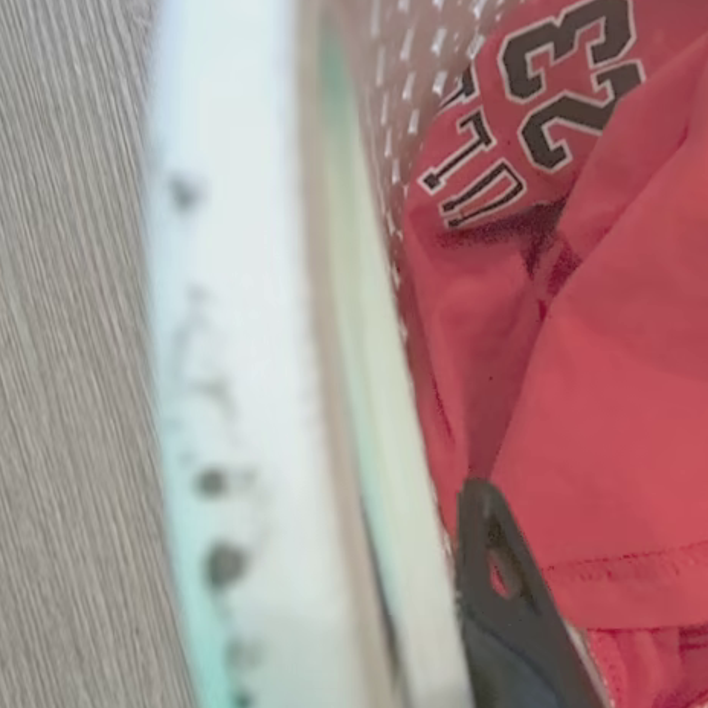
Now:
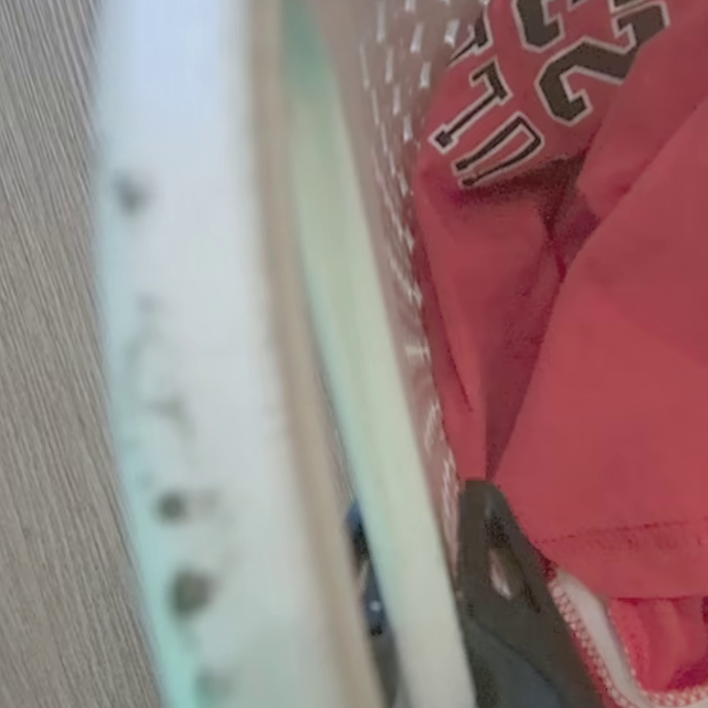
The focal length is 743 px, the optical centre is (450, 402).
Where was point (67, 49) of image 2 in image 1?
[85, 226]
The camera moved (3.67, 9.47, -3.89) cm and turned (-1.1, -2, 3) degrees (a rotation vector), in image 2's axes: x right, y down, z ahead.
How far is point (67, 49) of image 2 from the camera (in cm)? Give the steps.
In image 1: (85, 226)
Lens distortion: small
With the camera's turn undone = (85, 226) rotated by (1.1, 2, -3) degrees = (106, 232)
Shift in y = 232 - 49 = 183 px
Pixels from centre = 232 - 402 = -170 px
Depth = (focal length × move down - pixels from centre × move ahead) / shift = (743 × 9.47 - (-170) × (-3.89)) / 183 = (7036.21 - 661.3) / 183 = 6374.91 / 183 = 34.8 cm
